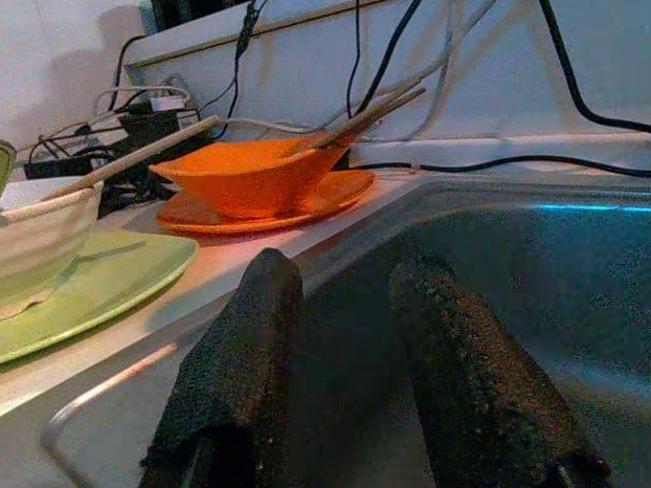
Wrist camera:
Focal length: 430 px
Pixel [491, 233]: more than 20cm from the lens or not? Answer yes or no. Yes
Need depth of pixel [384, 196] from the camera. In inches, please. Looks like 16.1in.
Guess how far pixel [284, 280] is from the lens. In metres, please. Maybe 0.091m.
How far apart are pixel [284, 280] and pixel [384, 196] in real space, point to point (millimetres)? Looks like 330mm.
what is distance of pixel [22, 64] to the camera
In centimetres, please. It's roughly 65.9cm from the lens.
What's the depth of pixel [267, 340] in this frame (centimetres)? 6.9cm or so.
